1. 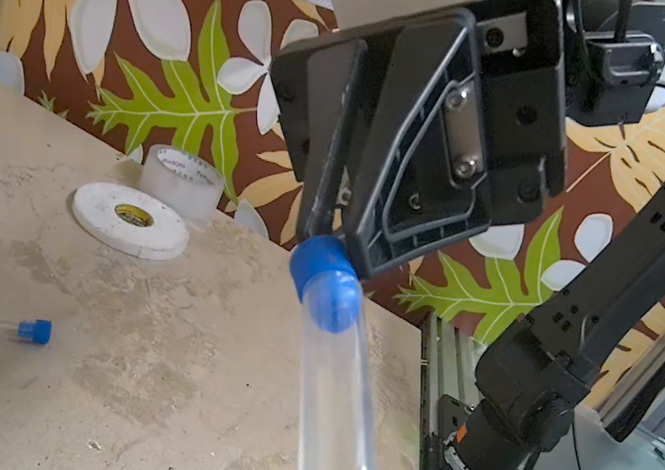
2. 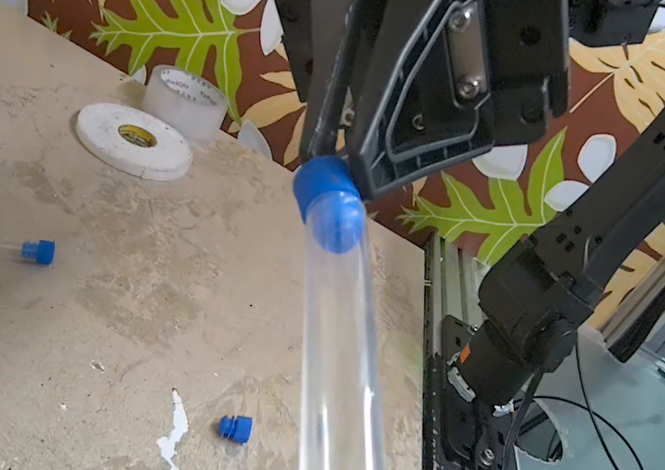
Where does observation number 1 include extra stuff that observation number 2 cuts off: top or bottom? top
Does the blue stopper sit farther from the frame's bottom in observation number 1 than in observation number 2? no
